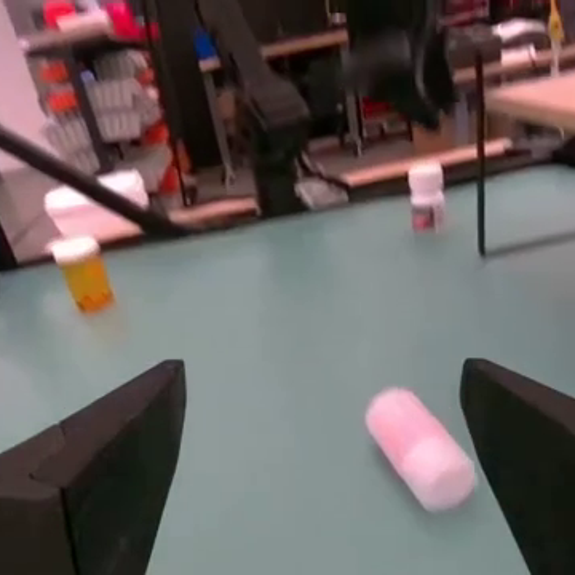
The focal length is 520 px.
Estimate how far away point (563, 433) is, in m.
0.07
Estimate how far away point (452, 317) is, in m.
0.40
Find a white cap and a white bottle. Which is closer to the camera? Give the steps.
White cap: at (438, 471), depth: about 23.8 cm
White bottle: at (427, 170), depth: about 52.2 cm
Depths: 23.8 < 52.2
Closer: white cap
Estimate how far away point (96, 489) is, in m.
0.07
